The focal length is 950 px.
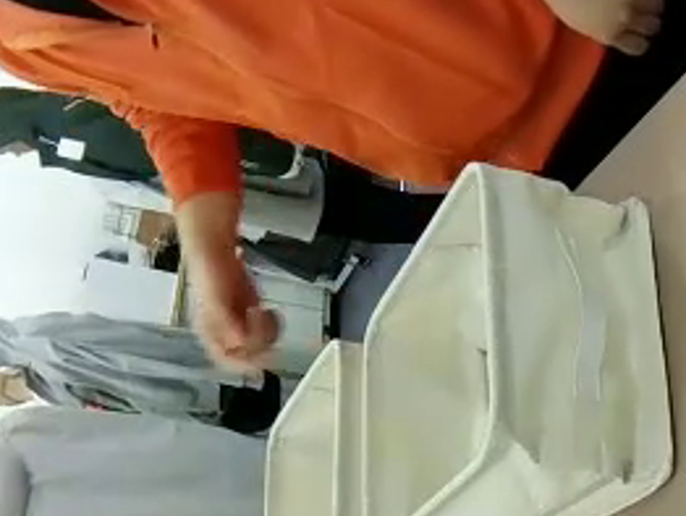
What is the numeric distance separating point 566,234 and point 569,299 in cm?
5.9

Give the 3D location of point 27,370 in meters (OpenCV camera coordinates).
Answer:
(-0.993, 0.332, 2.849)

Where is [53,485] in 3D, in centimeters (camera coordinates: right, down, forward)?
(-50.4, 37.4, 154.6)

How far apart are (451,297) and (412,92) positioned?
18.7 cm

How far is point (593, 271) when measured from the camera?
2.038ft

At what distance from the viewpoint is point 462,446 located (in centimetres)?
81.3

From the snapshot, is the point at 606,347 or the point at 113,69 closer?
the point at 606,347

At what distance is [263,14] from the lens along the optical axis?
0.791 m

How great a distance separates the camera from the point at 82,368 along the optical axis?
2.751 meters

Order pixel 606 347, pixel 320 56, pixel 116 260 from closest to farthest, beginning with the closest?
pixel 606 347
pixel 320 56
pixel 116 260

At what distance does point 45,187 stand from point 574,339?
5251 millimetres

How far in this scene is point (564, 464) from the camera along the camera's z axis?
544 millimetres

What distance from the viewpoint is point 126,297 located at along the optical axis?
490.2 centimetres

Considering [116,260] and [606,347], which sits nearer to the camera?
[606,347]

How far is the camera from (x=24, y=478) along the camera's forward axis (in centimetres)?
152.8

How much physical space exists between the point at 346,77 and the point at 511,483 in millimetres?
406

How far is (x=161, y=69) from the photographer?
0.879 m

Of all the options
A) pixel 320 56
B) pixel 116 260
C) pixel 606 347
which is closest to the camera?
pixel 606 347

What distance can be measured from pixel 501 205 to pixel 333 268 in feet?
12.344

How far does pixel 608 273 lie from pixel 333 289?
155.71 inches

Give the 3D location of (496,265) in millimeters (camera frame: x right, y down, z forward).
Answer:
(94, 5, 582)

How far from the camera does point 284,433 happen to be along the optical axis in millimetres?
1087
